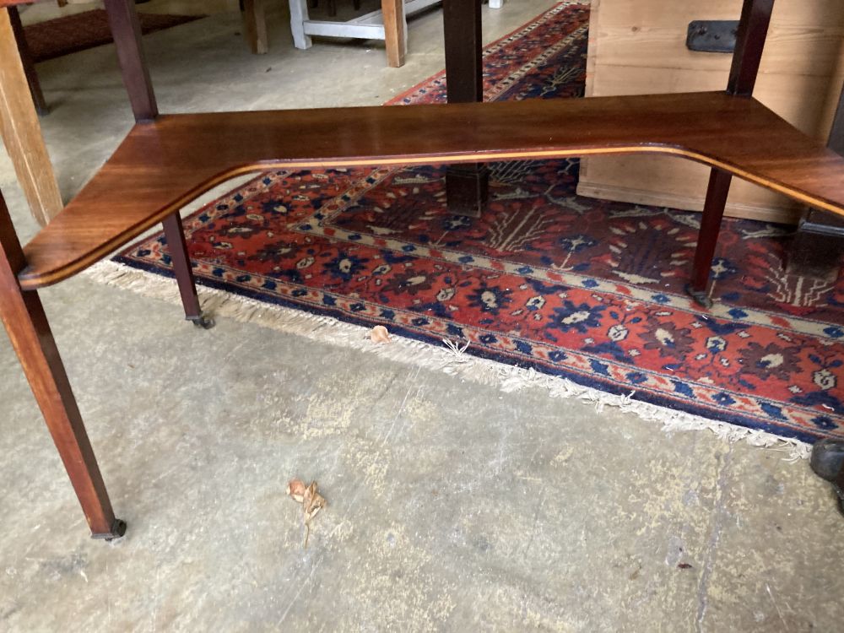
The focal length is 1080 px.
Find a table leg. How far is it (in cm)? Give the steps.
Location: (184, 271)
Endpoints: (168, 215), (199, 327)
Apparent span = √((199 − 168)² + (327 − 215)²) = 116 px
Actual span ≈ 15.3 cm
Distance = focal length × actual span / apparent span = 1080 × 15.3 / 116 = 142.4 cm
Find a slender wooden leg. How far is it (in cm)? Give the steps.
Location: (708, 235)
Endpoints: (696, 300), (720, 170)
Apparent span = √((720 − 696)² + (300 − 170)²) = 132 px
Actual span ≈ 17.4 cm
Distance = focal length × actual span / apparent span = 1080 × 17.4 / 132 = 142.4 cm
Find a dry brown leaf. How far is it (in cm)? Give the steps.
Location: (306, 501)
Endpoints: (300, 479), (306, 547)
Apparent span = √((306 − 300)² + (547 − 479)²) = 68 px
Actual span ≈ 7.6 cm
Distance = focal length × actual span / apparent span = 1080 × 7.6 / 68 = 120.7 cm
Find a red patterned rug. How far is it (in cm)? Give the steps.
Location: (86, 31)
Endpoints: (27, 41), (201, 16)
Apparent span = √((201 − 27)² + (41 − 16)²) = 176 px
Actual span ≈ 51.5 cm
Distance = focal length × actual span / apparent span = 1080 × 51.5 / 176 = 316.0 cm
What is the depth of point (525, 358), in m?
1.375
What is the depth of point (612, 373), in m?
1.340
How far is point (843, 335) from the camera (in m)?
1.380
